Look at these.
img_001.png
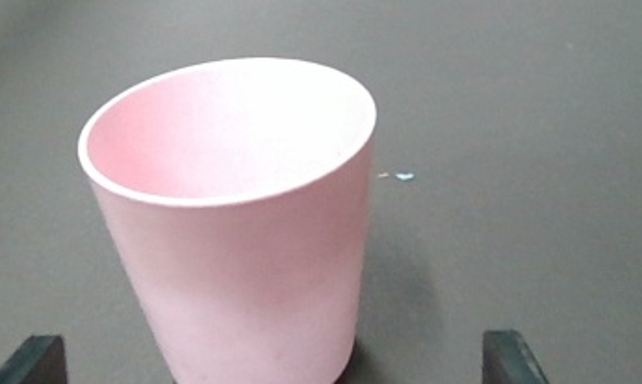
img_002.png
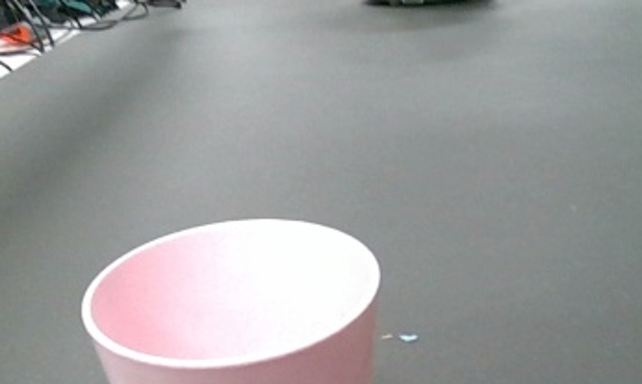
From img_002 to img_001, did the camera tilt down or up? down
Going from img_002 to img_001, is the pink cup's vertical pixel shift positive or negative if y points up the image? positive
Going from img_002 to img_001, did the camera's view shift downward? yes
